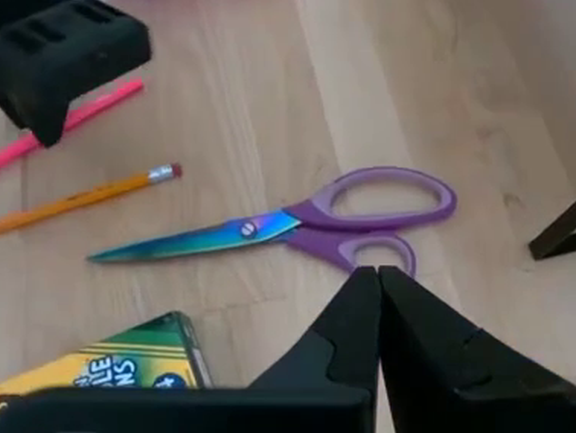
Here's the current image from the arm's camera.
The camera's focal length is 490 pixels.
To shift the view from the orange pencil at (17,220) toward the purple-handled scissors at (305,226), should the camera pan right or left?
right
If a vertical line is drawn on the image halfway between the orange pencil at (17,220) and the purple-handled scissors at (305,226), is the orange pencil at (17,220) to its right or left?
left
Splitting the image down the middle, would the right piece hold less or more of the yellow-green crayon box at (150,357) than the left piece?
less
